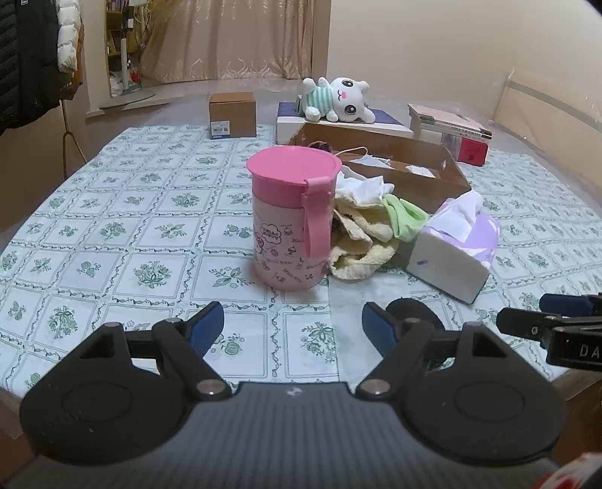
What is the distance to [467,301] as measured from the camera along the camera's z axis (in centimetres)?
28.0

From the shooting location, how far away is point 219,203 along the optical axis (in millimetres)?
436

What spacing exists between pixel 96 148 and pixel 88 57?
612mm

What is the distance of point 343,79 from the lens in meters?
0.629

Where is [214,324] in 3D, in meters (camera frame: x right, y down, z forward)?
(-0.037, 0.040, 0.124)

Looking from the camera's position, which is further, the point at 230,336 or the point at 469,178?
the point at 469,178

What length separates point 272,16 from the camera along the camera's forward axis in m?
1.625

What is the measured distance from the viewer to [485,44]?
1.129 metres

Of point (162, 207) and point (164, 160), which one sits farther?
point (164, 160)

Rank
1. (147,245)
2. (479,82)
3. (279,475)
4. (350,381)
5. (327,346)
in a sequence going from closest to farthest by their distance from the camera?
(279,475) → (350,381) → (327,346) → (147,245) → (479,82)

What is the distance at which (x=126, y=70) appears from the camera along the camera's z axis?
129.3 cm

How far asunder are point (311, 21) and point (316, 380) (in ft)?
7.144

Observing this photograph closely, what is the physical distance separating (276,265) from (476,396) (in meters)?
0.251

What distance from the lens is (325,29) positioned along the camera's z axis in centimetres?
123.9

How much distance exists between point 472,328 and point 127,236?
1.362ft

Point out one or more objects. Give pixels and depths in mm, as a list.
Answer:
- tablecloth [113, 226]: 375 mm
- pink cup [292, 218]: 252 mm

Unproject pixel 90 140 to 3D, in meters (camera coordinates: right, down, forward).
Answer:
(-1.300, -0.626, 1.368)

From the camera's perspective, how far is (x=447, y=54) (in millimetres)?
1216
